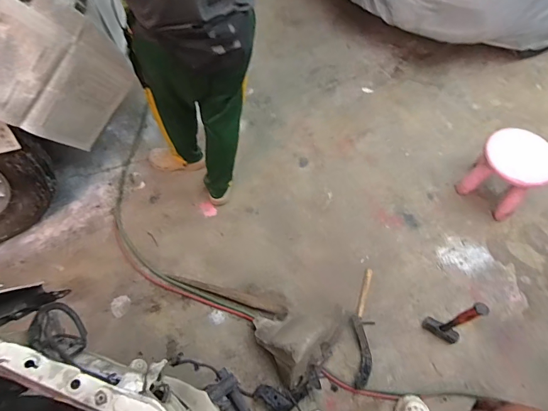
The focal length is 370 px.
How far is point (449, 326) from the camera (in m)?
1.297
